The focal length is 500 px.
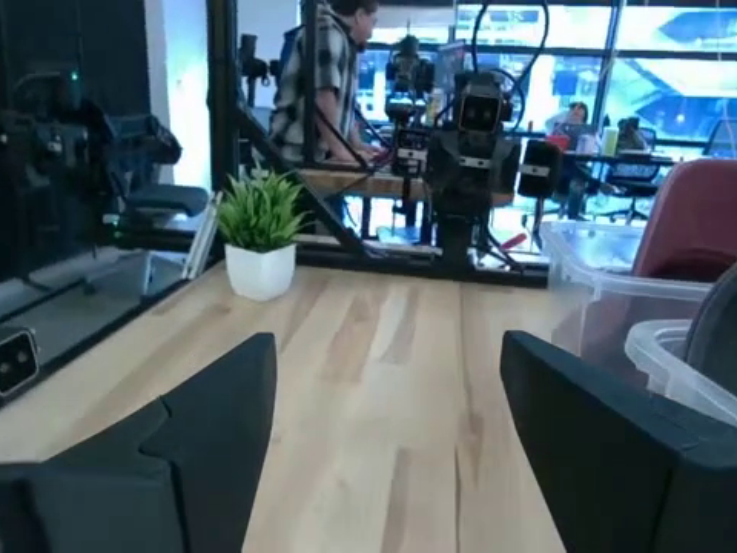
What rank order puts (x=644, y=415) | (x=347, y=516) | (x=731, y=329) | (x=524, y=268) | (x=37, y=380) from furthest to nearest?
1. (x=524, y=268)
2. (x=37, y=380)
3. (x=347, y=516)
4. (x=731, y=329)
5. (x=644, y=415)

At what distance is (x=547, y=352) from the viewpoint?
94 mm

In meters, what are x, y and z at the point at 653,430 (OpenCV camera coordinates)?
(0.037, 0.020, 0.065)

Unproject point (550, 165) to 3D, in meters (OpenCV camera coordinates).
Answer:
(0.207, -0.127, 0.575)

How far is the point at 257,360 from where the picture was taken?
88 millimetres

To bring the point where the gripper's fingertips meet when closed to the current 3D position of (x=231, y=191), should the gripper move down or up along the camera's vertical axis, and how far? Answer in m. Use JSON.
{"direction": "up", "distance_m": 0.126}

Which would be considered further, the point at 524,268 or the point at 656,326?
the point at 524,268

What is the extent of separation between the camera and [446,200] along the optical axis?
720 millimetres

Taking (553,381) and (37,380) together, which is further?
(37,380)

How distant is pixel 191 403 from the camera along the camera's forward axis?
7.1cm

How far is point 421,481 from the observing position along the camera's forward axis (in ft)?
1.12

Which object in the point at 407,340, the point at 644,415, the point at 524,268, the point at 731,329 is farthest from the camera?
the point at 524,268

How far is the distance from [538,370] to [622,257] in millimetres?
456

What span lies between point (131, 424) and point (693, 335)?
10.23 inches

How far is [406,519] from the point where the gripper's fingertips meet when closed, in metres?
0.24

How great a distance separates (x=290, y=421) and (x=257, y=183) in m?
0.32

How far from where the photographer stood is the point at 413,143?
594 mm

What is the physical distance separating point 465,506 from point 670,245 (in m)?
0.27

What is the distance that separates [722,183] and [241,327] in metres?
0.47

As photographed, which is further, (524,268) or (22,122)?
(524,268)

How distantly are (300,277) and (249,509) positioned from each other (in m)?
0.64

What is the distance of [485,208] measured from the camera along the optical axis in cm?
72.0

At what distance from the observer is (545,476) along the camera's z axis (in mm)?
90

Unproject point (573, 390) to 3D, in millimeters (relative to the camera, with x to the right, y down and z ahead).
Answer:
(32, 18, 79)

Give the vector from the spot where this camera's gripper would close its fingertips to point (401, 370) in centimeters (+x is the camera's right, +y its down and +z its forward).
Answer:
(2.4, 7.2, 37.3)

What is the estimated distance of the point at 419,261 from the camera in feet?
2.50

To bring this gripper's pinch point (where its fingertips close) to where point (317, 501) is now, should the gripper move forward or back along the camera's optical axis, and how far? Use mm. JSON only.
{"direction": "forward", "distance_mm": 208}
